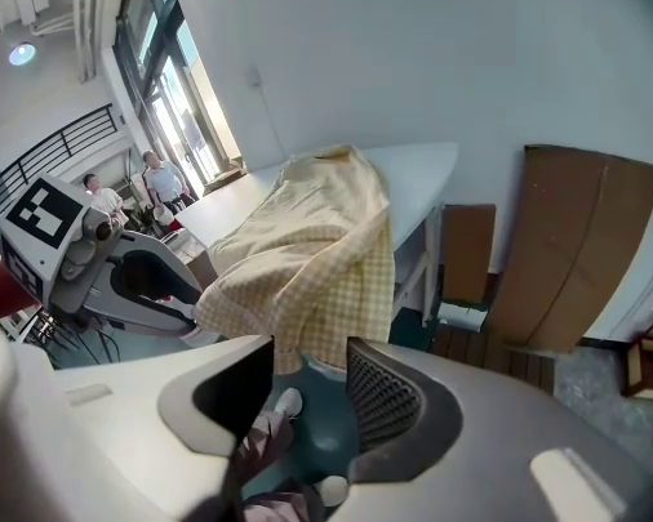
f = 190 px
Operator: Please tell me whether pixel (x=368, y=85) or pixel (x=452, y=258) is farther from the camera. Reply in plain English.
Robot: Pixel (x=452, y=258) is the more distant one.
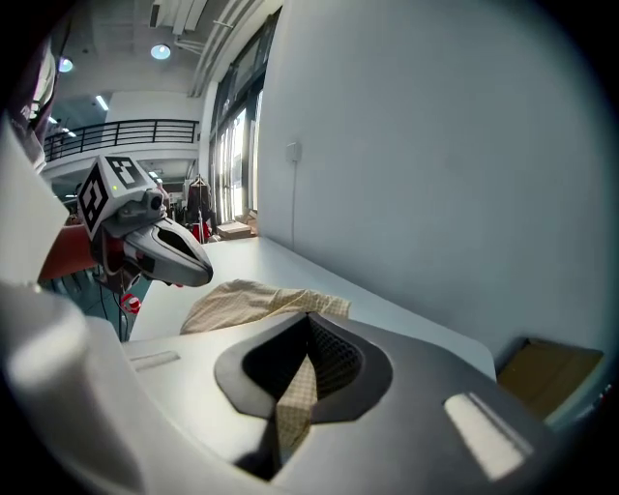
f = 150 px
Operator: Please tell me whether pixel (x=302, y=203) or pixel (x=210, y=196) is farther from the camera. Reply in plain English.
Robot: Pixel (x=210, y=196) is the more distant one.
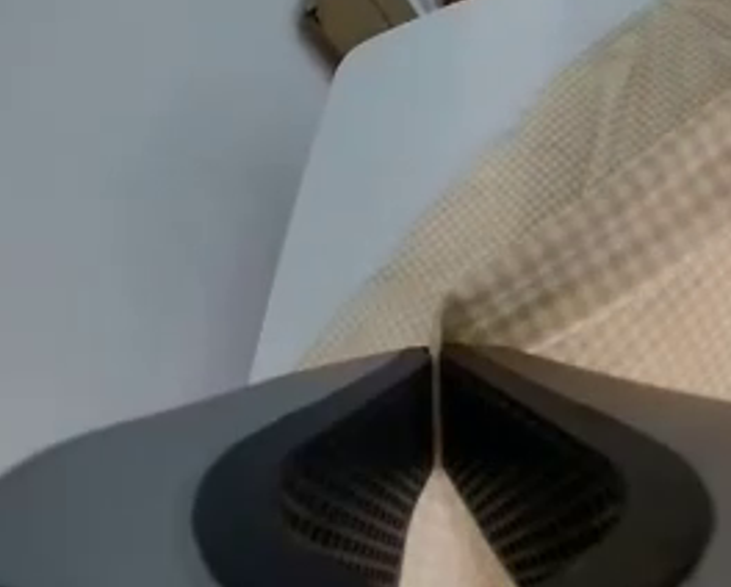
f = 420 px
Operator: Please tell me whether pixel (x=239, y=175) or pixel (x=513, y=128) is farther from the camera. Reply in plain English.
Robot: Pixel (x=239, y=175) is the more distant one.
